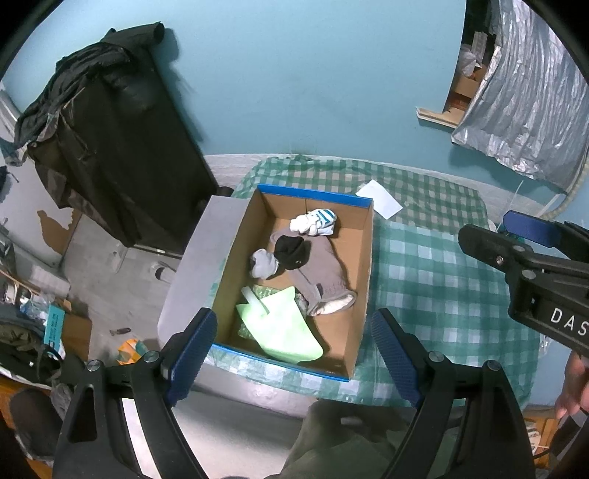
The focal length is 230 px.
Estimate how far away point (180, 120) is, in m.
0.825
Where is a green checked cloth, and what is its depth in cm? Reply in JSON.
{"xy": [441, 280], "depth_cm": 40.9}
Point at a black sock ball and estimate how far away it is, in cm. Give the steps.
Position in the image: (290, 251)
Edges: (288, 270), (294, 236)
Size in pixels = √((294 - 288)² + (270 - 236)²) = 35 px
Physical size ≈ 6.4 cm
Distance = focal length · physical size / size in pixels = 230 · 6.4 / 35 = 42.1 cm
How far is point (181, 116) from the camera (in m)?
0.836
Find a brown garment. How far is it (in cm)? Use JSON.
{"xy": [324, 276], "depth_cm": 39.1}
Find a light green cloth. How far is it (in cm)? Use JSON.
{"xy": [283, 328], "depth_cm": 35.9}
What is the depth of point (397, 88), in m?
0.584
